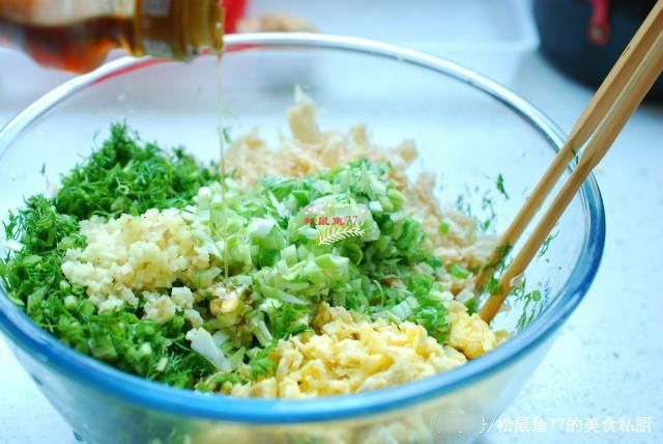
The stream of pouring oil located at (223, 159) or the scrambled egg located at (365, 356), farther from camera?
The stream of pouring oil is farther.
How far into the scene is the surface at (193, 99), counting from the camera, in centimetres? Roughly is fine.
I'd say 59 cm.
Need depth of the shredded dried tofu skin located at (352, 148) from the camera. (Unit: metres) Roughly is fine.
It's 0.55 m away.
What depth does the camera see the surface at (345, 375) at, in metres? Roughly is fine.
I'd say 0.42 m.
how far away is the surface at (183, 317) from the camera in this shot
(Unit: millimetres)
Approximately 440 mm.
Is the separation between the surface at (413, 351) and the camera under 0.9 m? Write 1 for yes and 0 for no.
1
